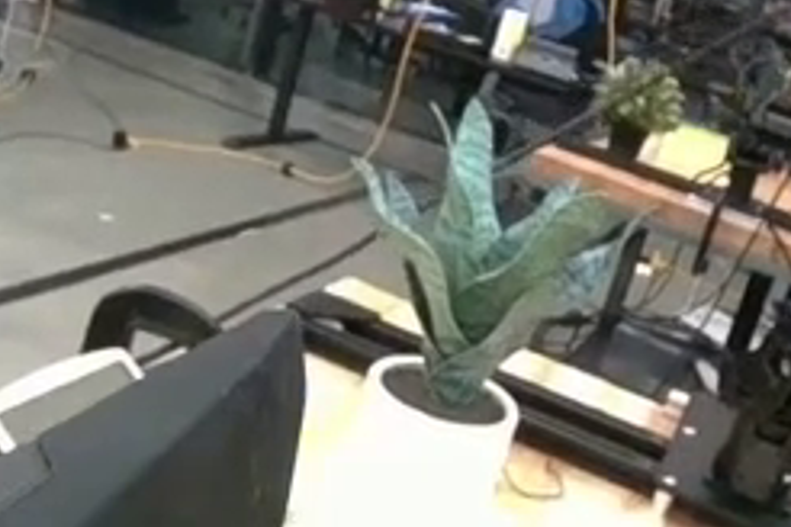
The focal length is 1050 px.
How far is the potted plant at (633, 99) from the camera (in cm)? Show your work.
Real span: about 19.4 cm
Edge pixels: (612, 69), (658, 134)
Span in the image = sqrt((658 - 612)^2 + (134 - 69)^2) = 80 px
Distance from the camera = focal length * real span / span in the image = 1050 * 19.4 / 80 = 254.6 cm
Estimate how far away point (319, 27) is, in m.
5.043
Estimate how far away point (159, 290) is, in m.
0.736
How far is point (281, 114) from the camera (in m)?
5.137
